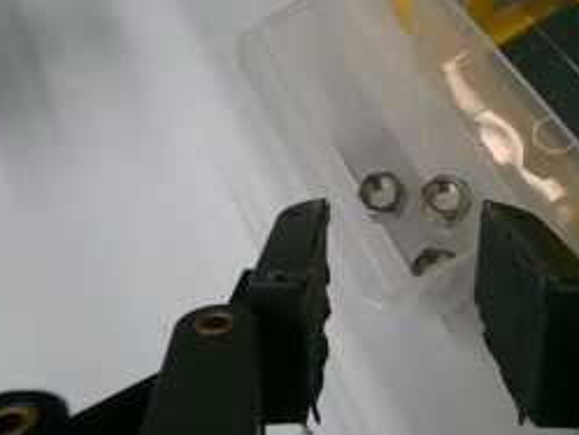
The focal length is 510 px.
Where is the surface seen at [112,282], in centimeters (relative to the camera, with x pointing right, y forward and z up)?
(-9.5, 29.2, -3.5)

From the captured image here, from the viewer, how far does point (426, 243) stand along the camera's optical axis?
25.0cm

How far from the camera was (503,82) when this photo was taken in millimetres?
172

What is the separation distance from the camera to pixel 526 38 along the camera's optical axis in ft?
0.83

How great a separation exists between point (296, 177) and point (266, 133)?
0.04 metres

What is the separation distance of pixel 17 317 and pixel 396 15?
10.12 inches

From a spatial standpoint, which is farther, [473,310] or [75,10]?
[75,10]

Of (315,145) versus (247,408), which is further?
(315,145)

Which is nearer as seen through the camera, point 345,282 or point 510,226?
point 510,226

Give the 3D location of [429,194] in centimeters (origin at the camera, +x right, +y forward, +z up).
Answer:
(6.8, 23.7, 1.1)

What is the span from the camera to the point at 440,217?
0.23 m

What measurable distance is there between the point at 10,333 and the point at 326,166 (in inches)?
8.55

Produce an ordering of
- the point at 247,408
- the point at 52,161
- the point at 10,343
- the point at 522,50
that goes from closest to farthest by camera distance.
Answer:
the point at 247,408
the point at 522,50
the point at 10,343
the point at 52,161

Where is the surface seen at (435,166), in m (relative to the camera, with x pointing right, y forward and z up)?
(0.079, 0.264, 0.028)

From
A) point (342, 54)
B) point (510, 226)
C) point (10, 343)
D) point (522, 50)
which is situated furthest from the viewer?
point (10, 343)

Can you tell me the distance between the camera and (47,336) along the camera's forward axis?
290mm

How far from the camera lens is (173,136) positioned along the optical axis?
31.9 centimetres

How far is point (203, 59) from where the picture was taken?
0.34 metres

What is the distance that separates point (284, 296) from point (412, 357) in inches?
7.01

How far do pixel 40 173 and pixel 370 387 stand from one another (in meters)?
0.24

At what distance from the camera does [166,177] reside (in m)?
0.31

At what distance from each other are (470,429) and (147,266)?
185 millimetres

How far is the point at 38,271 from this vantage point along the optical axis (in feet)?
1.01
